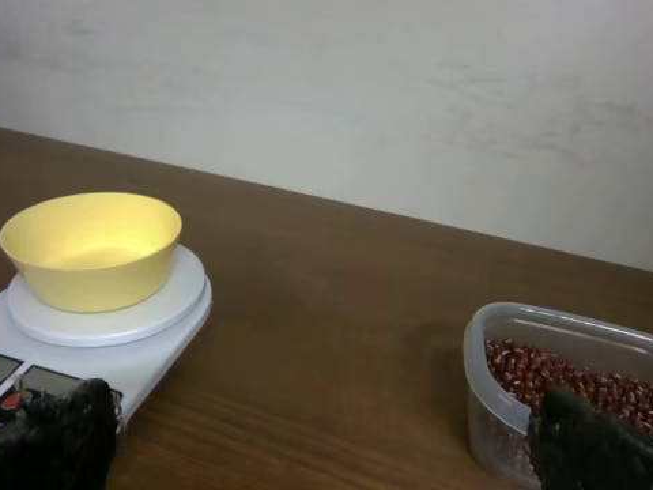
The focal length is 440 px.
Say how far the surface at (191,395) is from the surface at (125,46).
Just about 531 millimeters.
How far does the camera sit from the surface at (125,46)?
Looks like 622 millimeters.
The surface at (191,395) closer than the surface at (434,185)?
yes
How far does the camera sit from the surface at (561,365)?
Close to 310 millimeters.
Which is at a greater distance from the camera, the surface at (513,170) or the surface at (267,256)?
The more distant is the surface at (513,170).
